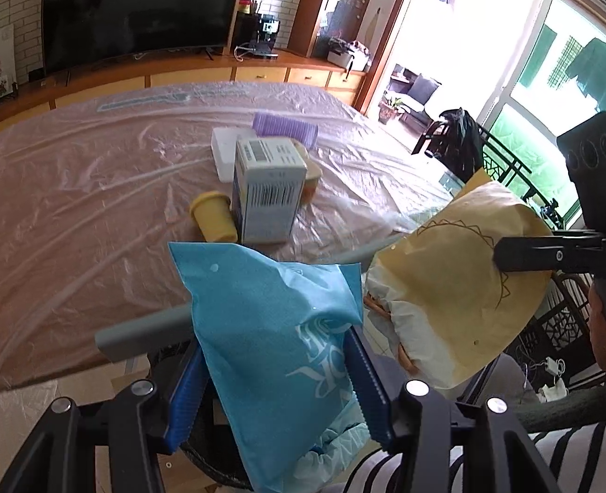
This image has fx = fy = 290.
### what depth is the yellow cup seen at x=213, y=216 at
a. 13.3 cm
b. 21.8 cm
b. 21.8 cm

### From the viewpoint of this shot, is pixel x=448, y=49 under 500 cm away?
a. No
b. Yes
b. Yes

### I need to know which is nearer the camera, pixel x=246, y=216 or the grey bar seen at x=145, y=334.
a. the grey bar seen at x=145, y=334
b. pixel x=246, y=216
a. the grey bar seen at x=145, y=334

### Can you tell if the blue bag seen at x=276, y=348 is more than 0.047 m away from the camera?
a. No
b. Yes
b. Yes

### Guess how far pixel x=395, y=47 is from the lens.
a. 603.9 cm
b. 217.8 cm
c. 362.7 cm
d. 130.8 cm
b. 217.8 cm

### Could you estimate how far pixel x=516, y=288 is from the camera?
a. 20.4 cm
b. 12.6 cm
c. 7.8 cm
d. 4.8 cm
b. 12.6 cm

